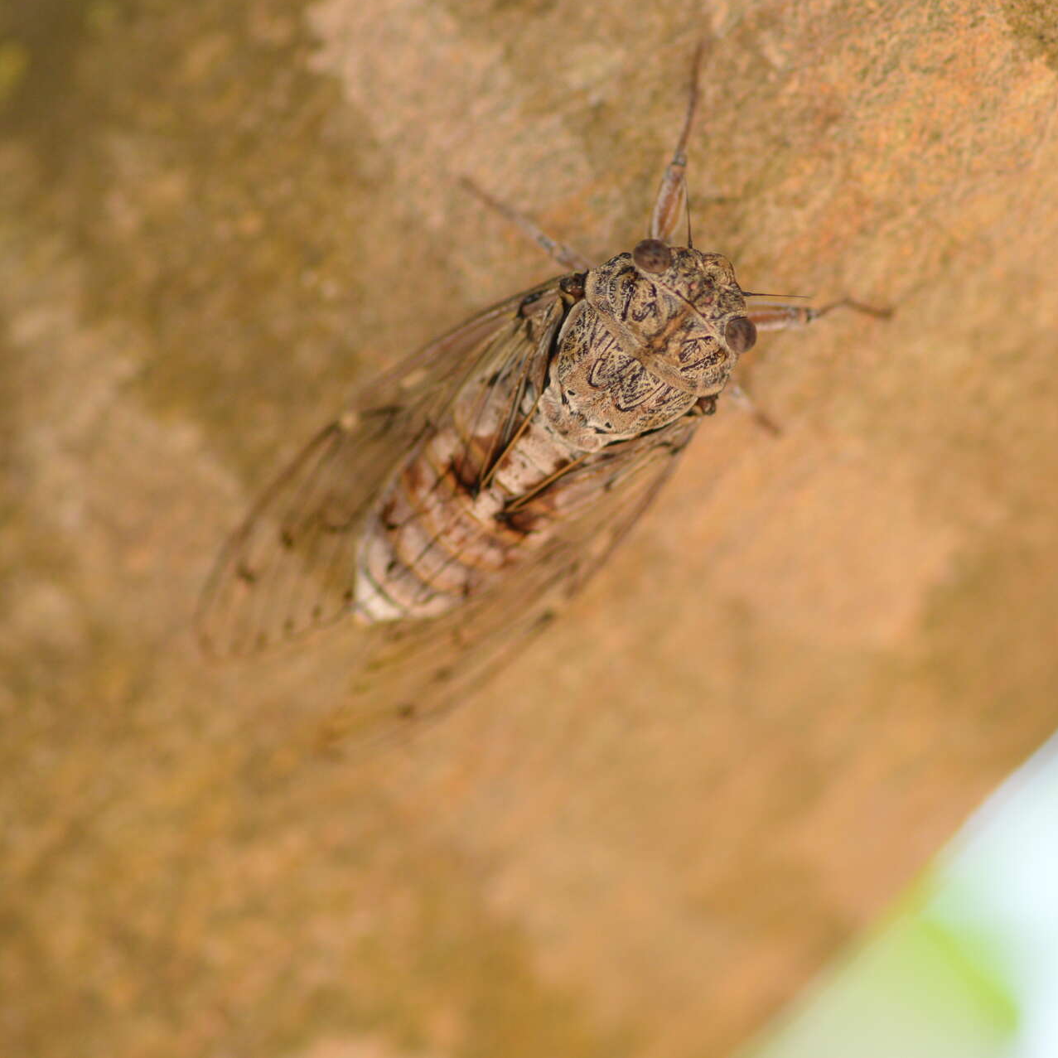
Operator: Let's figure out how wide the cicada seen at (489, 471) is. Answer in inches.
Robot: 0.6 in
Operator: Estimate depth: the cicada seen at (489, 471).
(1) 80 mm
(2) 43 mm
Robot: 1
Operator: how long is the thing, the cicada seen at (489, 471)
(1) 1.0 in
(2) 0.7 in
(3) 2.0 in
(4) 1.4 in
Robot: 4
